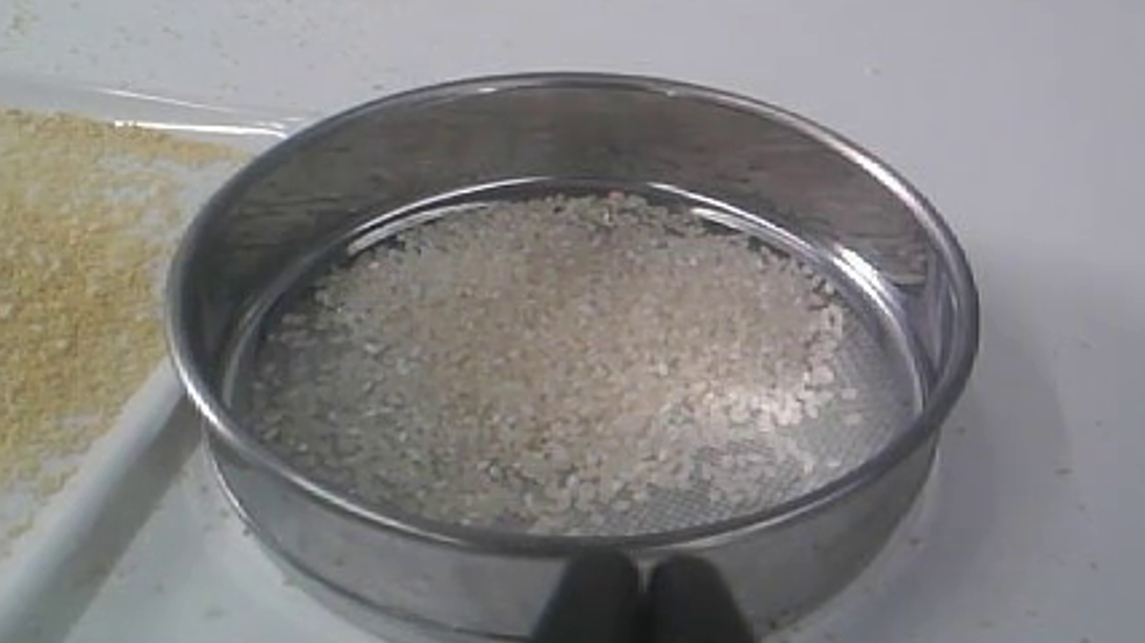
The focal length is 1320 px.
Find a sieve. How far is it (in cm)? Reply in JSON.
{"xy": [880, 274], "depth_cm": 39.6}
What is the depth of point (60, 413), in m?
0.362
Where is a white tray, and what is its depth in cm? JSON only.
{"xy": [84, 529], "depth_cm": 32.9}
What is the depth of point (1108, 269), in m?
0.445
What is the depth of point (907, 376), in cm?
37.3
